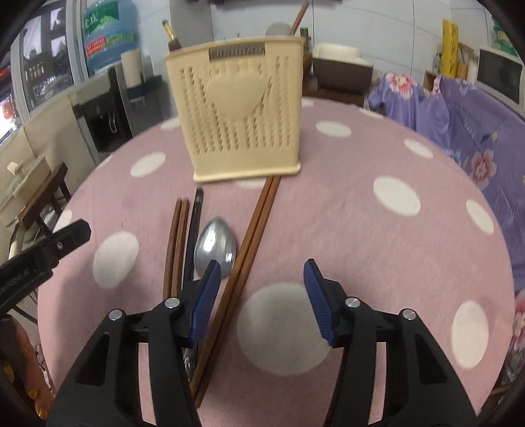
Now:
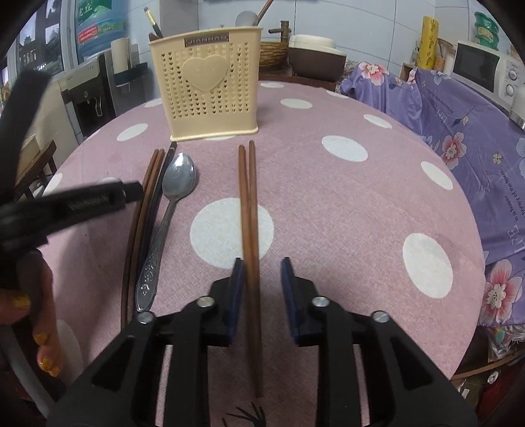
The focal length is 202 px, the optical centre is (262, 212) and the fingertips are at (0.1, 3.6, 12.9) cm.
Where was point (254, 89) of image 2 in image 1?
[297, 116]
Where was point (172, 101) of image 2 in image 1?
[194, 130]
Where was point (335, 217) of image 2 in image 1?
[396, 301]
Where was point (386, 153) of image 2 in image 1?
[435, 196]
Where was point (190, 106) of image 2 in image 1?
[218, 137]
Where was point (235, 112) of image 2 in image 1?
[275, 146]
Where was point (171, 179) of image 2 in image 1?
[204, 254]
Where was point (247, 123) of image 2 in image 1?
[288, 160]
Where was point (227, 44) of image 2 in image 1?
[263, 58]
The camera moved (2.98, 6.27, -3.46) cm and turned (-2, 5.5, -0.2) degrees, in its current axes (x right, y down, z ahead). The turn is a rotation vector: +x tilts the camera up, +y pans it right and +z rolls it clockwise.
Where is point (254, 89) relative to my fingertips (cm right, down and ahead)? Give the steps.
Match in image 1: (297, 116)
Lens distortion: too large to triangulate
Depth ≈ 23.2 cm
Right of the camera ≈ -1.0 cm
Down from the camera ≈ -16.3 cm
From the fingertips = (right, down, depth) - fingertips = (-1.0, -16.3, 23.2) - (0.1, 3.6, 12.9) = (-1.1, -19.9, 10.3) cm
Between the fingers? no
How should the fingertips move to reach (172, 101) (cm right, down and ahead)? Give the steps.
Match in image 1: (194, 130)
Lens distortion: too large to triangulate
Depth ≈ 22.3 cm
Right of the camera ≈ -12.2 cm
Down from the camera ≈ -15.1 cm
From the fingertips = (right, down, depth) - fingertips = (-12.2, -15.1, 22.3) - (0.1, 3.6, 12.9) = (-12.3, -18.7, 9.4) cm
Between the fingers? no
